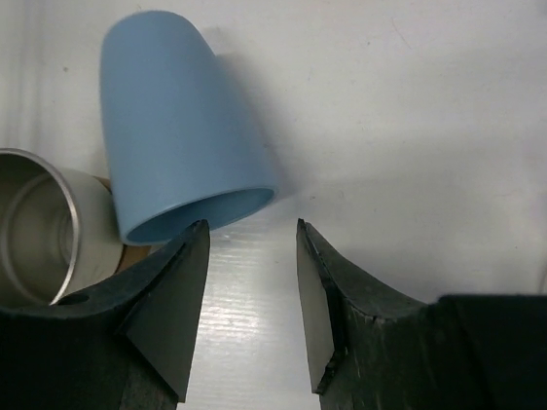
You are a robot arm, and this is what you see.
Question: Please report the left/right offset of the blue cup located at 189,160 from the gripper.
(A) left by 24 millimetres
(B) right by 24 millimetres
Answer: (A)

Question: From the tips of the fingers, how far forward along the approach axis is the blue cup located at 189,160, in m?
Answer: 0.020 metres

